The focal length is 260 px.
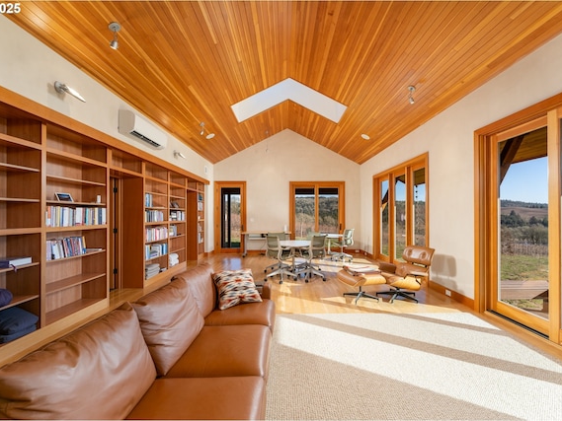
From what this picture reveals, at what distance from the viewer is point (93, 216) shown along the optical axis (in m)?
3.70

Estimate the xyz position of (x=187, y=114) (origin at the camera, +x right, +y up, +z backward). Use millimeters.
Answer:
(-1776, 1823, -5098)

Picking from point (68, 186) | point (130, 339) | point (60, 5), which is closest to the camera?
point (130, 339)

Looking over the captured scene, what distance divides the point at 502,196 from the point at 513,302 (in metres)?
1.30

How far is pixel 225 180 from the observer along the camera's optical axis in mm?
8872

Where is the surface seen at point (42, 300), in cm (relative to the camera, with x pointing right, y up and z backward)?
(-249, -94, -287)

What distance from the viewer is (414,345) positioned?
2562 millimetres

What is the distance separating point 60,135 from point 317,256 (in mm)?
4707

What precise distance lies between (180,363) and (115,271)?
3966 mm

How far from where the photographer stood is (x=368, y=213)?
26.2 ft

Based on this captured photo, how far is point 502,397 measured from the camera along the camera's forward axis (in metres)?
1.80

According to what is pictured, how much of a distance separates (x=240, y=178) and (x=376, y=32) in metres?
6.43

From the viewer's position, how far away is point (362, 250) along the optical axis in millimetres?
8505

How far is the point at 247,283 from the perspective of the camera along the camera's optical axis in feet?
8.95

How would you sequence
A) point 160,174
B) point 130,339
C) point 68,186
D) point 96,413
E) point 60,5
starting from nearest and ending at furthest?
1. point 96,413
2. point 130,339
3. point 60,5
4. point 68,186
5. point 160,174

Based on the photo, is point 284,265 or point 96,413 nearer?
point 96,413

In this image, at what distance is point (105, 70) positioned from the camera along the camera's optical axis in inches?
134

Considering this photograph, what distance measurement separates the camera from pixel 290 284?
4.94 metres

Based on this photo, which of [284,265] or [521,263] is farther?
[284,265]

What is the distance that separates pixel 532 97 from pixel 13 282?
18.9ft

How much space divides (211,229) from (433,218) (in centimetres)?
646

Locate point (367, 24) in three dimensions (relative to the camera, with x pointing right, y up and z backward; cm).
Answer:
(99, 210, -294)
